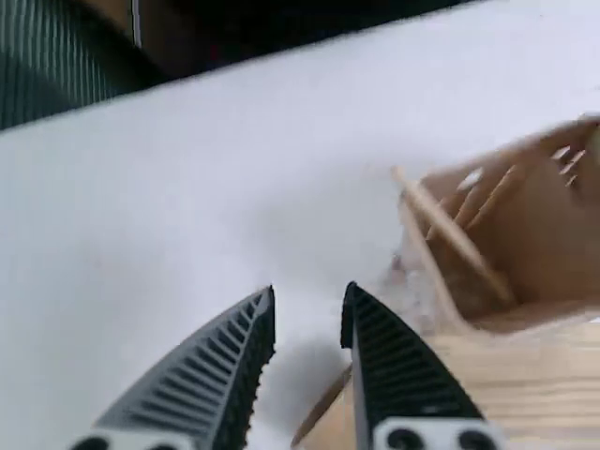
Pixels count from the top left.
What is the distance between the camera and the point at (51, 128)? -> About 433 millimeters.
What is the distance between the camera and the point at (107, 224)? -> About 387 millimeters.
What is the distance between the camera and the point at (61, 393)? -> About 352 millimeters.
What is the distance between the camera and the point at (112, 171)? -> About 403 millimeters.
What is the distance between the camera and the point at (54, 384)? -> About 356 millimeters.
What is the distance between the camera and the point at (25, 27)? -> About 832 millimeters.
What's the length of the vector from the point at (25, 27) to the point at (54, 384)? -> About 782 millimeters.
